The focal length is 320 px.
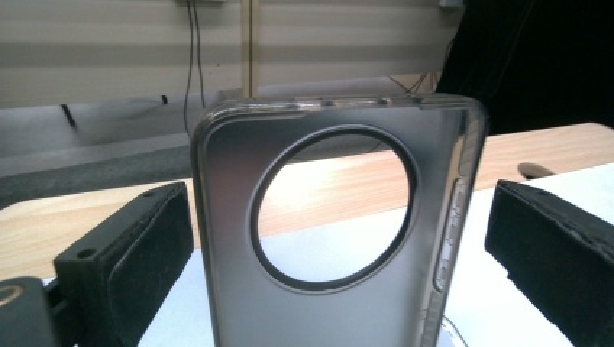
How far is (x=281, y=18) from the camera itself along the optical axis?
125.3 cm

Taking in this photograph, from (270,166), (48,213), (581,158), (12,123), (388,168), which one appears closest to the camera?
(270,166)

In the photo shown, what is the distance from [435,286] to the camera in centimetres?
10.8

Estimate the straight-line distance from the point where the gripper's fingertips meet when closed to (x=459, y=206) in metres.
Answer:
0.041

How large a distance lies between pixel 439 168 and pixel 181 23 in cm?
122.7

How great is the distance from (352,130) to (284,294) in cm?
5.3

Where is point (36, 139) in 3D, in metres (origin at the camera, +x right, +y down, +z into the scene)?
(-1.220, -0.154, 1.405)

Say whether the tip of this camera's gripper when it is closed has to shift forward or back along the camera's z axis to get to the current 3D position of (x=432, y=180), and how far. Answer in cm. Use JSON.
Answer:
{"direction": "back", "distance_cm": 2.3}

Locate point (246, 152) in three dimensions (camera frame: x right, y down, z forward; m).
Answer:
(-0.013, -0.005, 0.070)

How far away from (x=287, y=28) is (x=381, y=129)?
1.352 meters

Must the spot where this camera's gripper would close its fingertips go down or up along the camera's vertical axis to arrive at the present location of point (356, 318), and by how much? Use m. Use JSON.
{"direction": "down", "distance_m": 0.043}

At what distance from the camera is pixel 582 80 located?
112.5 centimetres

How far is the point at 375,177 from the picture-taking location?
32.6cm

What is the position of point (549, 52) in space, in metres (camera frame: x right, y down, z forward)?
(0.918, -0.458, 1.180)

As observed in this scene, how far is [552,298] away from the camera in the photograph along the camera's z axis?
71mm

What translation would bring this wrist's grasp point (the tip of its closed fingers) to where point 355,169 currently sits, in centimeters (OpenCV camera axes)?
(4.1, -1.1, 22.0)

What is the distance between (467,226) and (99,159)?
150.6 centimetres

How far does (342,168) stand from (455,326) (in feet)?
0.583

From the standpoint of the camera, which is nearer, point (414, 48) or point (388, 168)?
point (388, 168)

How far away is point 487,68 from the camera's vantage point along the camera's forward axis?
127.8 centimetres

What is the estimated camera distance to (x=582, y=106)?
1.146 meters

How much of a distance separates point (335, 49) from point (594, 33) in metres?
0.939

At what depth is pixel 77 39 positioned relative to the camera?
999 millimetres

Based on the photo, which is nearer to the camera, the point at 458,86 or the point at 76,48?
the point at 76,48

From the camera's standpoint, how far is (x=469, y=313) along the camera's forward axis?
20.8 centimetres

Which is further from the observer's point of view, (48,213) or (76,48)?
(76,48)

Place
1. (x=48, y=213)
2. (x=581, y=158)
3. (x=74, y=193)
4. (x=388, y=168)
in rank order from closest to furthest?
(x=48, y=213) < (x=388, y=168) < (x=581, y=158) < (x=74, y=193)
